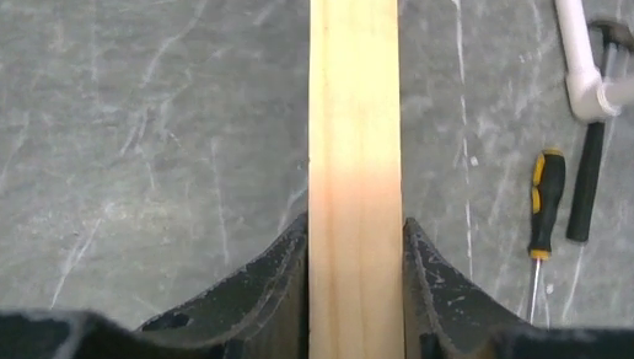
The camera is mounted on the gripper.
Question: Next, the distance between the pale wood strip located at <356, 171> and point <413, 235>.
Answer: 2.0 cm

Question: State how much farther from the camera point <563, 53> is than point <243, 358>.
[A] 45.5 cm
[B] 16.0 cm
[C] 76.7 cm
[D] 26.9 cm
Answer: [A]

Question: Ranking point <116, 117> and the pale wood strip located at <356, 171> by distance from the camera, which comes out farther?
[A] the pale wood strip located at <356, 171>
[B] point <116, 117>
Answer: [B]

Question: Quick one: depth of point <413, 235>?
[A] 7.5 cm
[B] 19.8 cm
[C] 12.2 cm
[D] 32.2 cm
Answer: [C]

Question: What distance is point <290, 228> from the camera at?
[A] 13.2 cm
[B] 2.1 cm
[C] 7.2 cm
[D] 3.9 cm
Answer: [A]

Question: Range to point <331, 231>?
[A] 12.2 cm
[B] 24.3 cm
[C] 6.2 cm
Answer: [A]

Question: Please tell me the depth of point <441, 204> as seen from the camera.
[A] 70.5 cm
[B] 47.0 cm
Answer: [B]

